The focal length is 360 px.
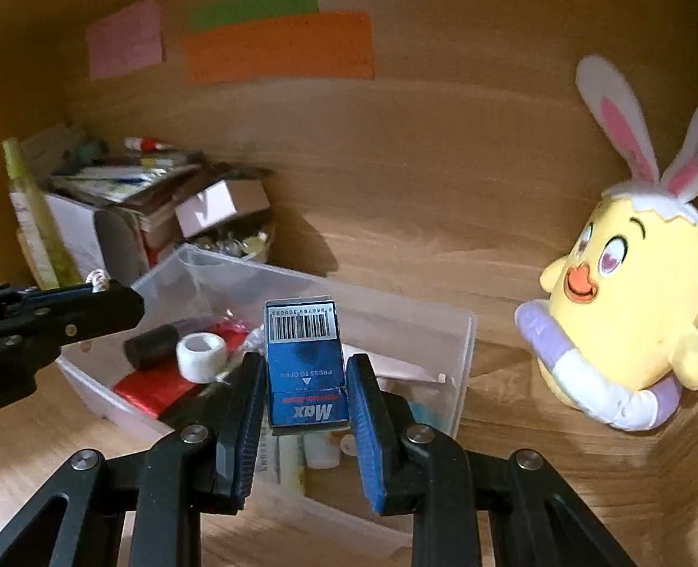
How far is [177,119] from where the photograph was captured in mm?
358

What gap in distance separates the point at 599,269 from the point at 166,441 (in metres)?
0.259

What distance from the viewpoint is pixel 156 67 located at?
32.3cm

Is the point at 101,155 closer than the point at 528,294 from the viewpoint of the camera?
No

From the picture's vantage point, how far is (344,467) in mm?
226

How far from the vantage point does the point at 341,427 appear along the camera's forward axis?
11.6 centimetres

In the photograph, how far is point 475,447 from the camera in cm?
23.6

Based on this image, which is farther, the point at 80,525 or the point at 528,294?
the point at 528,294

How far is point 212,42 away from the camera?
295mm

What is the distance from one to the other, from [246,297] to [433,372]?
170 millimetres

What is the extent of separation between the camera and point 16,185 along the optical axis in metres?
0.251

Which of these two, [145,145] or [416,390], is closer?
[416,390]

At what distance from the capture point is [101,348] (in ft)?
0.741

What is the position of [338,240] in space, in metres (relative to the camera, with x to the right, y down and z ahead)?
(-0.011, -0.046, 0.391)

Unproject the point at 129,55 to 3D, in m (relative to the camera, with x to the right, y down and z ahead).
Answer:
(-0.257, -0.280, 0.319)

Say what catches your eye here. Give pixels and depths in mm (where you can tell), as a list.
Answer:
- bin (463,351): 223 mm
- blue box (305,362): 122 mm
- plush (628,298)

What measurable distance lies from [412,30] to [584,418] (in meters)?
0.351

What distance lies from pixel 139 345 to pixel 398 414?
9.30 inches
